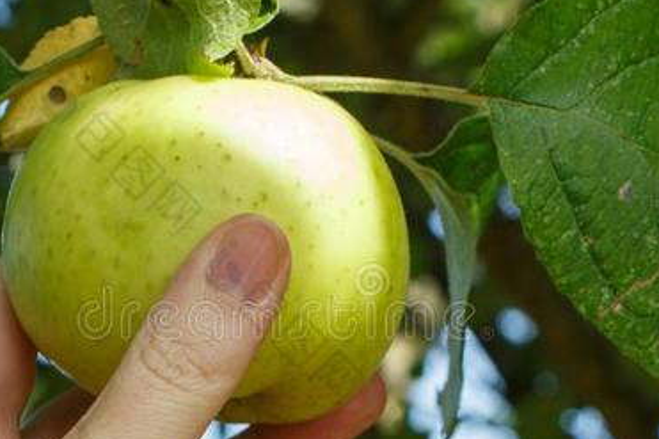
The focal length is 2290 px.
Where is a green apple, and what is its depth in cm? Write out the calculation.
Pixel: (174, 198)
Edge pixels: (11, 194), (405, 265)
Apparent size = √((405 − 11)² + (265 − 194)²) = 400 px
Physical size ≈ 7.1 cm
Distance from the camera = focal length × physical size / apparent size = 2290 × 7.1 / 400 = 40.6 cm
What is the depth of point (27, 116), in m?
0.450
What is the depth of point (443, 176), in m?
0.459
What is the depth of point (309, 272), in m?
0.403
